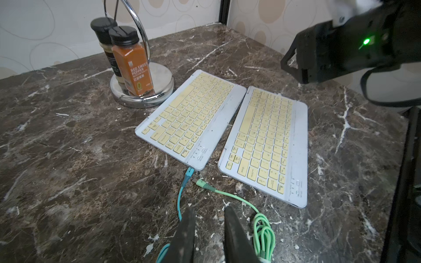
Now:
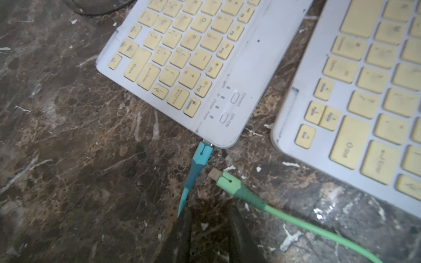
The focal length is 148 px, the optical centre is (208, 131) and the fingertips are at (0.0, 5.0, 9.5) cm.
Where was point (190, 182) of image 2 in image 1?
[183, 184]
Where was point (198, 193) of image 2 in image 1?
[187, 190]
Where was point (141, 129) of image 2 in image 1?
[158, 162]
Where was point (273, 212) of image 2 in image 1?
[219, 192]
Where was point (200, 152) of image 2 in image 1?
[188, 171]
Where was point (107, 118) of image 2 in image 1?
[138, 156]
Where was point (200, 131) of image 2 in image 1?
[188, 162]
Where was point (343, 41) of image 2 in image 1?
[240, 134]
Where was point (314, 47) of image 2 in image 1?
[231, 135]
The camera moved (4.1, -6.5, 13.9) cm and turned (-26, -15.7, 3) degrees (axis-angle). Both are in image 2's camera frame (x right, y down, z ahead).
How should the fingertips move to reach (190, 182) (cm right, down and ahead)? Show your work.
In image 1: (183, 184)
Lens distortion: small
With the camera's turn undone = (183, 184) rotated by (26, 15.7, -3) degrees = (226, 114)
Disparity in y = 114 − 182 = -68 px
Pixels from centre = 114 − 131 = -17 px
Depth = (focal length × move down − pixels from centre × move ahead) / disparity = (148 × (-6.5) − (-17) × 13.9) / (-68) = (-962 − (-236.3)) / (-68) = -725.7 / (-68) = 10.7 cm
Right of the camera ≈ -1.3 cm
Down from the camera ≈ 3.5 cm
Offset = (right, down, depth) − fingertips = (-1.3, 3.5, 10.7) − (0.0, 5.0, 9.5) = (-1.3, -1.5, 1.2) cm
Between the fingers? no
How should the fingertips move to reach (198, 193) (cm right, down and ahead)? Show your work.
In image 1: (187, 190)
Lens distortion: small
With the camera's turn undone = (187, 190) rotated by (26, 15.7, -3) degrees = (230, 120)
Disparity in y = 120 − 193 = -73 px
Pixels from centre = 120 − 131 = -11 px
Depth = (focal length × move down − pixels from centre × move ahead) / disparity = (148 × (-6.5) − (-11) × 13.9) / (-73) = (-962 − (-152.9)) / (-73) = -809.1 / (-73) = 11.1 cm
Right of the camera ≈ -0.8 cm
Down from the camera ≈ 4.4 cm
Offset = (right, down, depth) − fingertips = (-0.8, 4.4, 11.1) − (0.0, 5.0, 9.5) = (-0.8, -0.6, 1.6) cm
Between the fingers? no
